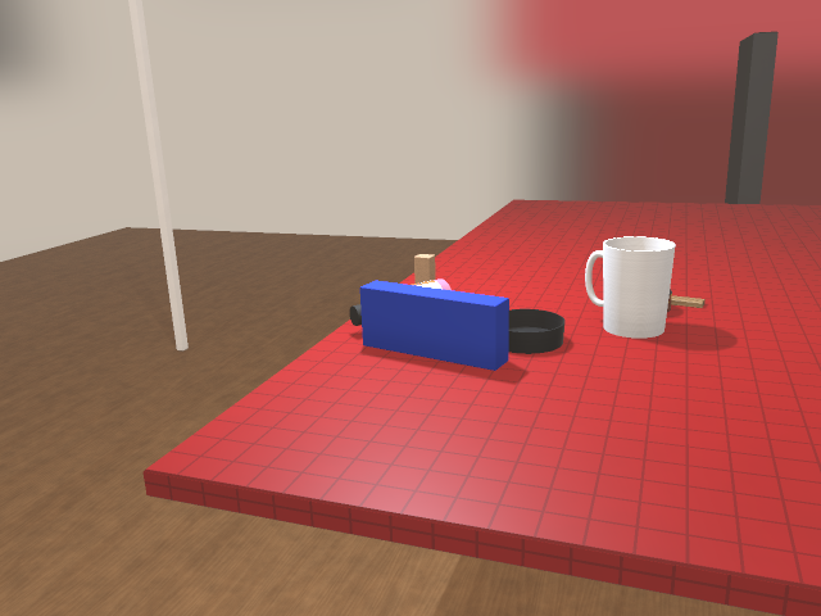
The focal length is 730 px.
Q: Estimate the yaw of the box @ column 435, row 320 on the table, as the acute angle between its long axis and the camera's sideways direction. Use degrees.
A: 32
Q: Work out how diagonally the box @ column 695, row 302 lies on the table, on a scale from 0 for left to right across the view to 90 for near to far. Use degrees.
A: 31
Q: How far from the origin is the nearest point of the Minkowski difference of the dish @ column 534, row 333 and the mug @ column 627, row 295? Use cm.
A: 7
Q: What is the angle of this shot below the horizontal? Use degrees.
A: 17
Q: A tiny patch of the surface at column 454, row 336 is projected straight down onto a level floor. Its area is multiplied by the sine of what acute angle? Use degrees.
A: 0
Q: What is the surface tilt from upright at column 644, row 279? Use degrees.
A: 3
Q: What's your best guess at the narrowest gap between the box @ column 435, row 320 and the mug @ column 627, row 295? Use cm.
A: 18
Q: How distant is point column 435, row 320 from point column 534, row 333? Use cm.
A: 13
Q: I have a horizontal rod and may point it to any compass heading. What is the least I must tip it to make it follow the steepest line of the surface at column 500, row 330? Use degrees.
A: 90
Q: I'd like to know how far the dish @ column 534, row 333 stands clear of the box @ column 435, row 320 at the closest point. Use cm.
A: 3
